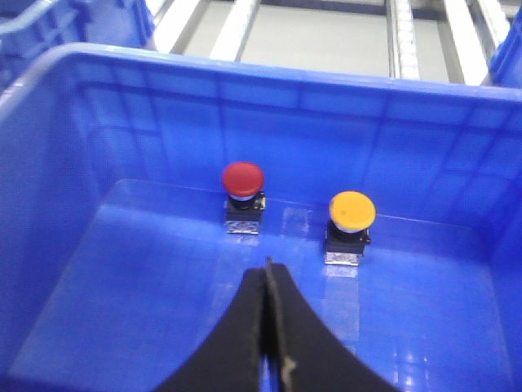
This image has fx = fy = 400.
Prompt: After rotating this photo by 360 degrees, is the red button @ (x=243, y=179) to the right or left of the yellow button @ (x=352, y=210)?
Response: left

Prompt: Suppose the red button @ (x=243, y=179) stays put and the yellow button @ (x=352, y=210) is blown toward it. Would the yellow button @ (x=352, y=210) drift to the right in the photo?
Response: no

